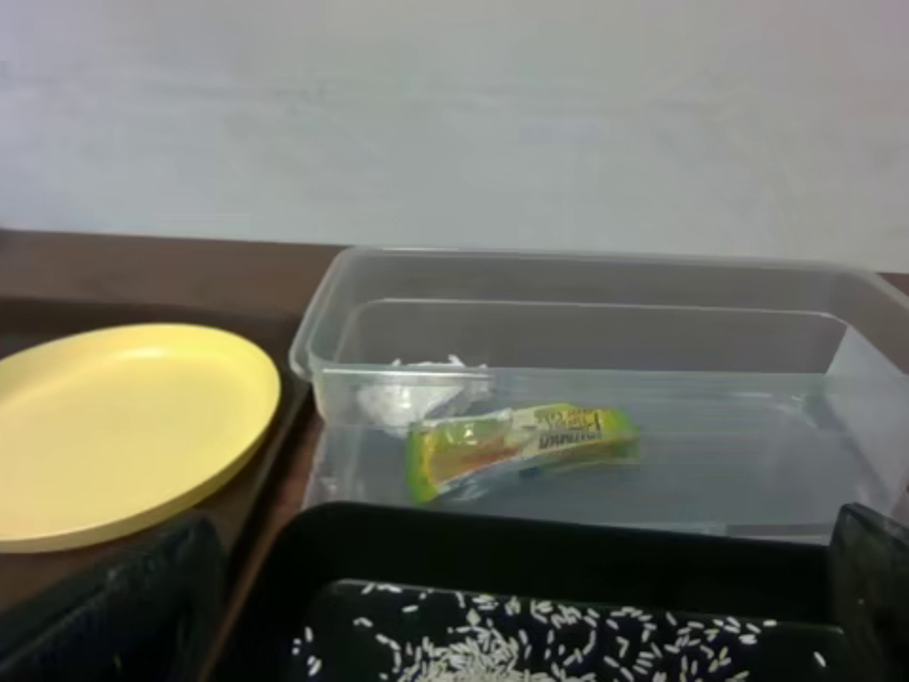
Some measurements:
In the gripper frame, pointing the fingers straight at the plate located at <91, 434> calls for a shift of 24.2 centimeters to the left and 12.3 centimeters down.
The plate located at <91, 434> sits 34.8 centimeters from the camera.
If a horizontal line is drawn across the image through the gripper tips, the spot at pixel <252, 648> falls below it.
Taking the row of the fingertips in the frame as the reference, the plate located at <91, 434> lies above it.
